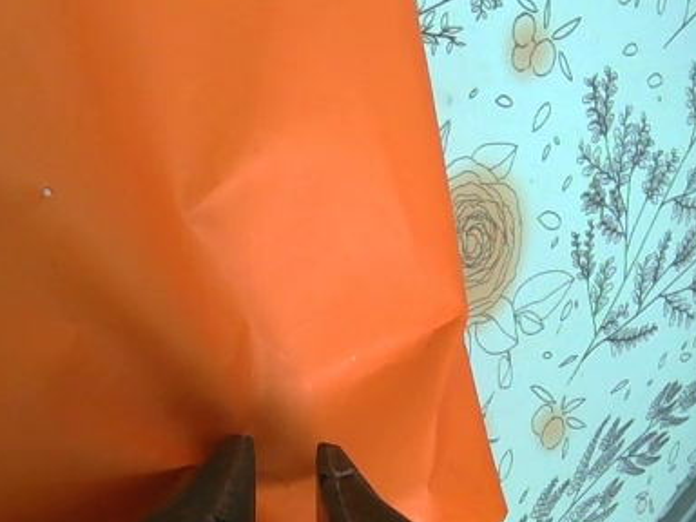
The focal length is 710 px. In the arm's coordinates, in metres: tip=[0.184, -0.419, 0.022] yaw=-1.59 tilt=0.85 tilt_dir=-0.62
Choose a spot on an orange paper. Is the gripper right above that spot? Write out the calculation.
Orange paper: pixel (67, 200)
Going straight down, the gripper lands at: (281, 452)
Error right in the image ≈ -0.043 m
Error up in the image ≈ 0.051 m
Image right, in the arm's axes = (cos(yaw), sin(yaw)) = (cos(-1.59), sin(-1.59)) = (-0.019, -1.000)
Image up, in the arm's axes = (-sin(yaw), cos(yaw)) = (1.000, -0.019)
Move = error right * image right + error up * image up = -0.043 * (-0.019, -1.000) + 0.051 * (1.000, -0.019) = (0.052, 0.042) m
New position = tip + move = (0.184, -0.419) + (0.052, 0.042) = (0.236, -0.377) m
Distance to move = sqrt(0.052^2 + 0.042^2) = 0.067 m
Lined up (within 0.02 m)? 0.067 >= 0.02, so no
